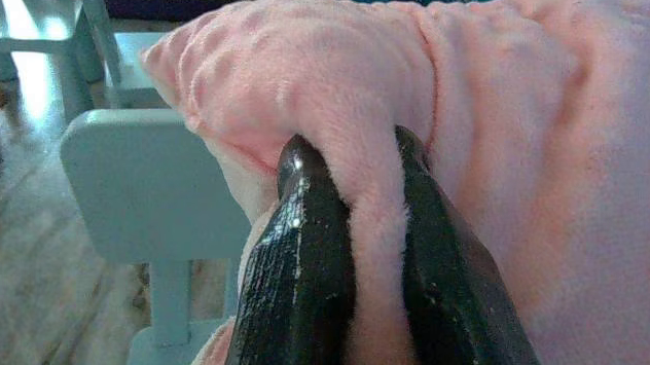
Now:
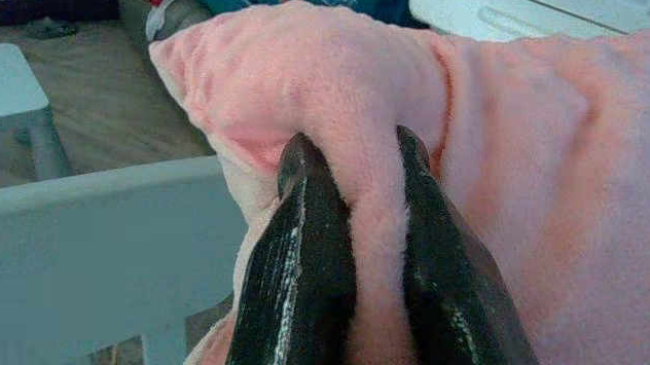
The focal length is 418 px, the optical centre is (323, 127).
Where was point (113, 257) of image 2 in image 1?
hidden
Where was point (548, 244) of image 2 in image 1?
moved
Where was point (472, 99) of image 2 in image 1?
moved
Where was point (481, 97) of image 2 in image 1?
moved
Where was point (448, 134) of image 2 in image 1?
moved
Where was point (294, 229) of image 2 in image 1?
on the gripper
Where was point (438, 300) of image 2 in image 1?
on the gripper
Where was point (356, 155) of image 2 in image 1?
moved
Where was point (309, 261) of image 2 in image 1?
on the gripper
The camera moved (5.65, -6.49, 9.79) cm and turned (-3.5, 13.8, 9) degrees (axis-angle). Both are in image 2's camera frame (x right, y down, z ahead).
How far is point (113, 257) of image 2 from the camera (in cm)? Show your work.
Same point in image 1: hidden, so can't triangulate
Depth by eye: about 31.2 cm
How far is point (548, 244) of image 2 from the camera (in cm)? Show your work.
Same point in image 1: it moved, so can't triangulate
Depth by eye: about 8.7 cm
